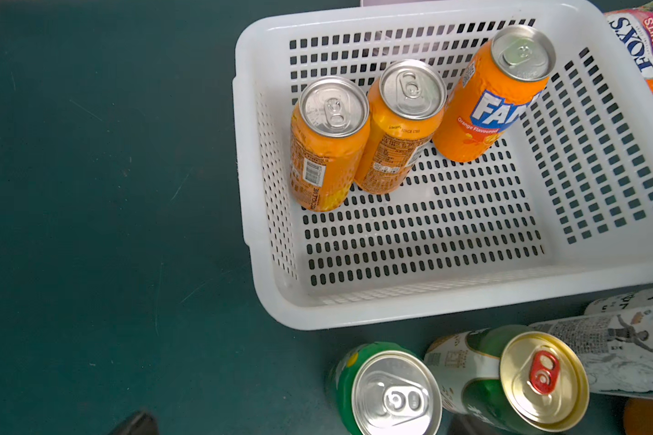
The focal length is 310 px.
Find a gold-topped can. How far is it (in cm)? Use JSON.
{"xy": [508, 374], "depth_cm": 19.1}
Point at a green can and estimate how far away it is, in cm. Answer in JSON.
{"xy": [383, 389], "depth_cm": 18.7}
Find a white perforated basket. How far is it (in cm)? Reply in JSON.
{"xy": [576, 211], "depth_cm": 30.9}
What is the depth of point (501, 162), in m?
0.358
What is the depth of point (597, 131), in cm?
29.2
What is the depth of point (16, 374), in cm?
29.1
